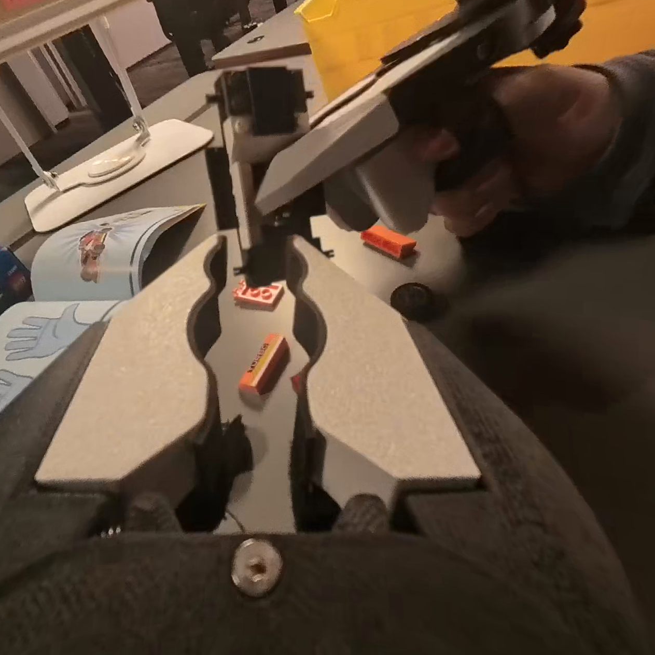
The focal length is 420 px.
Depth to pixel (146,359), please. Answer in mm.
That's 81 mm.
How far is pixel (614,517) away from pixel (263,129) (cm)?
My estimate is 17.0 cm.
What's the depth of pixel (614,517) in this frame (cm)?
I'd estimate 15.3 cm.
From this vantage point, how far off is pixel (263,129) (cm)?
The depth is 14.4 cm.
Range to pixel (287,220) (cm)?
About 16.0 cm.
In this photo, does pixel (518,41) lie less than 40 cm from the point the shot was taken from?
Yes
